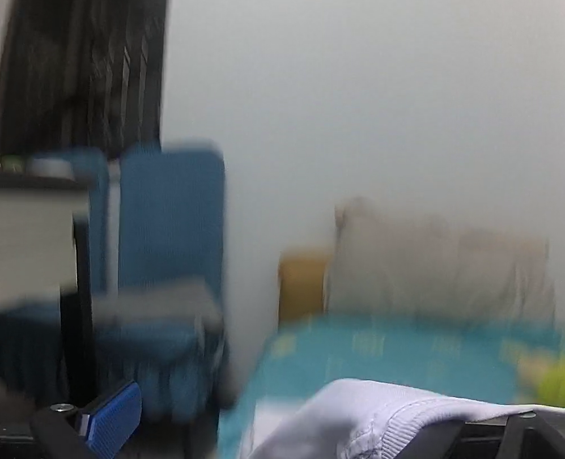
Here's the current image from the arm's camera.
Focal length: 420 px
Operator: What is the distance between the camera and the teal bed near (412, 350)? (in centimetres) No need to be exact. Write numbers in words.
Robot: ninety-three centimetres
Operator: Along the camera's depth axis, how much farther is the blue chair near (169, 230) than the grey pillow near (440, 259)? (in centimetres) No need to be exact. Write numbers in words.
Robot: twenty-six centimetres
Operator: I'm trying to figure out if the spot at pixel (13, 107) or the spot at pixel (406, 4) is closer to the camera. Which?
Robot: the spot at pixel (406, 4)
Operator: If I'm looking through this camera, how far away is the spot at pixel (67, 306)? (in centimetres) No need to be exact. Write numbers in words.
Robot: seventy-one centimetres
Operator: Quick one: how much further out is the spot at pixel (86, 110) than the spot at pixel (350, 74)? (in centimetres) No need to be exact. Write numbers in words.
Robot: twenty-eight centimetres
